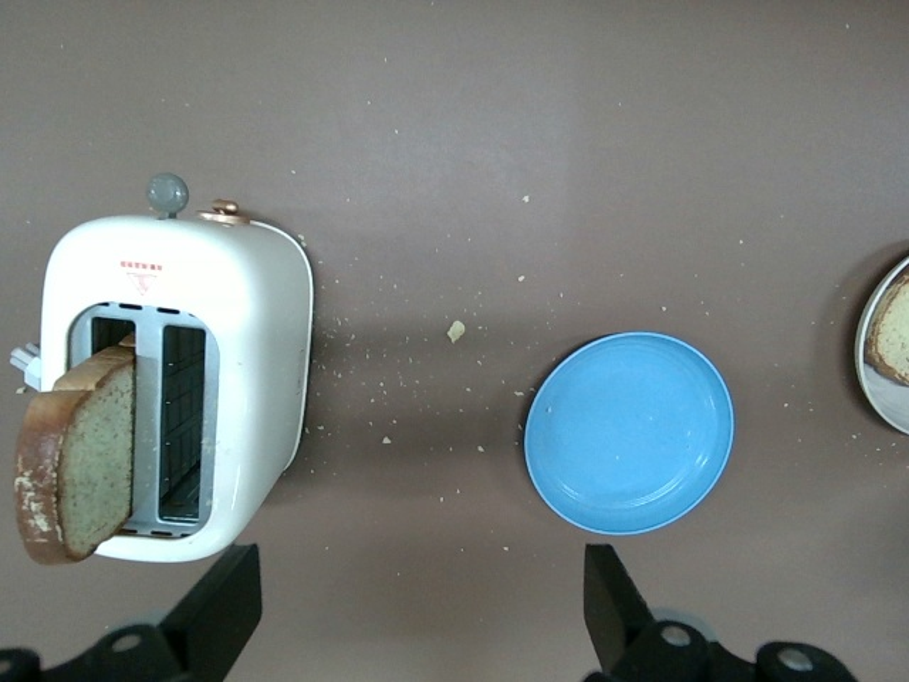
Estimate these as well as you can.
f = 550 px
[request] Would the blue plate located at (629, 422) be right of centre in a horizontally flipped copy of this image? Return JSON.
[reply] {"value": "no"}
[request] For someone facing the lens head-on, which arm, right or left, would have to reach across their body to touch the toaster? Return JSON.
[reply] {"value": "left"}
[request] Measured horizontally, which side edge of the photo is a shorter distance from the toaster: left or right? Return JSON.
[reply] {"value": "left"}
